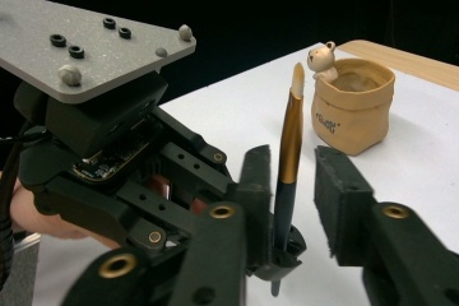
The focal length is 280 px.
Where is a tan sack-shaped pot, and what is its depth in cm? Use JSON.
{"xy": [353, 98], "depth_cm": 24.7}
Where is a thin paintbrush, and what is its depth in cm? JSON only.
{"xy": [291, 130], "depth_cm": 9.6}
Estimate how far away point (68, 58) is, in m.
0.100
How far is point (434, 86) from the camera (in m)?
0.370
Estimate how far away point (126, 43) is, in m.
0.115
